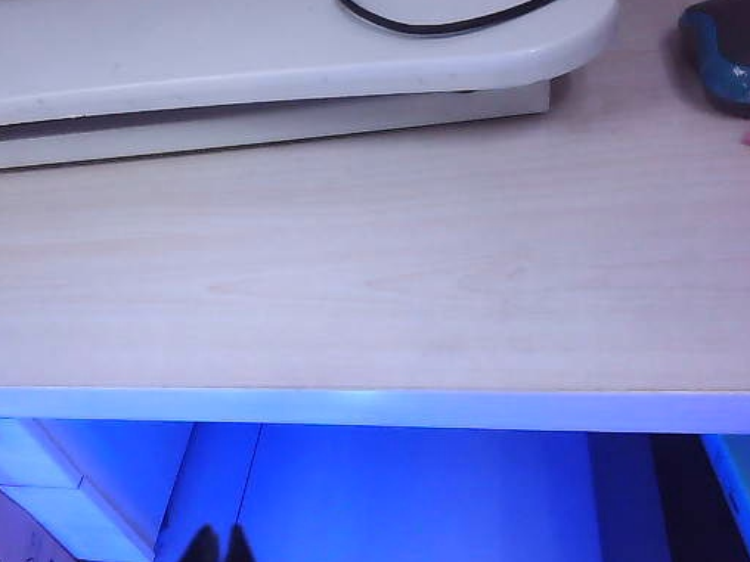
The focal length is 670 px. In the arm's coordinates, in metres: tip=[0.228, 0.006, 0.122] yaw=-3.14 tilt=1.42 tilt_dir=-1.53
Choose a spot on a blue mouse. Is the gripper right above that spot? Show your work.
Blue mouse: at (715, 24)
Where the gripper would land: below the image
Error right in the image ≈ 0.190 m
Error up in the image ≈ 0.273 m
Image right, in the arm's axes = (cos(yaw), sin(yaw)) = (cos(-3.14), sin(-3.14)) = (-1.000, -0.002)
Image up, in the arm's axes = (-sin(yaw), cos(yaw)) = (0.002, -1.000)
Move = error right * image right + error up * image up = 0.190 * (-1.000, -0.002) + 0.273 * (0.002, -1.000) = (-0.189, -0.273) m
Goal = tip + move = (0.228, 0.006) + (-0.189, -0.273) = (0.039, -0.267) m
Distance to move = sqrt((-0.189)^2 + (-0.273)^2) = 0.332 m
Lined up (within 0.02 m)? 0.332 >= 0.02, so no
